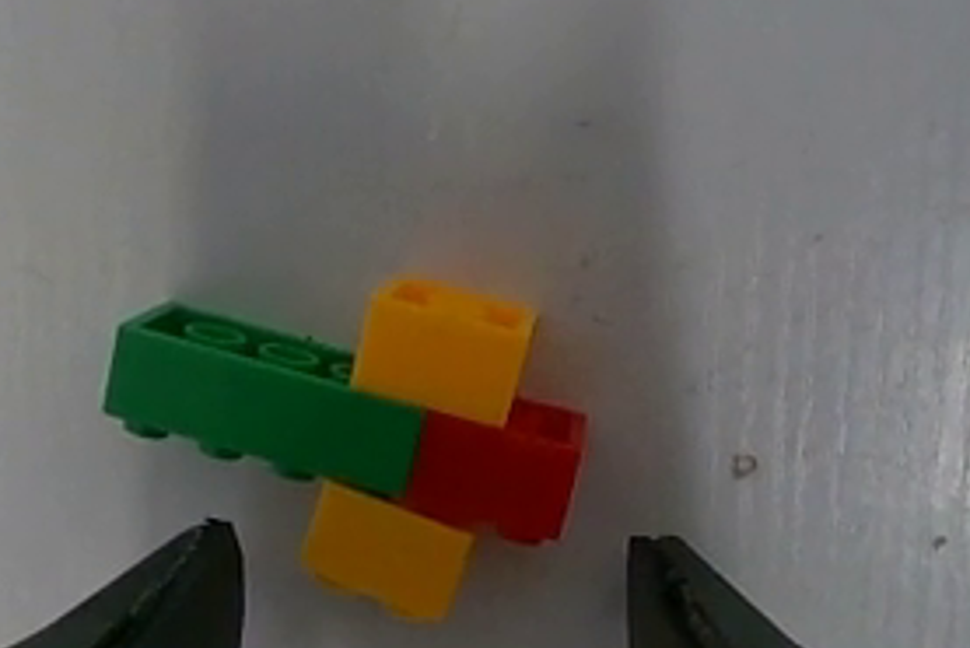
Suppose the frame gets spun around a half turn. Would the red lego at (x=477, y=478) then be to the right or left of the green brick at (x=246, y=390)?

left

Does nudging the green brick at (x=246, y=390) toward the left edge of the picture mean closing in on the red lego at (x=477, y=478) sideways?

no

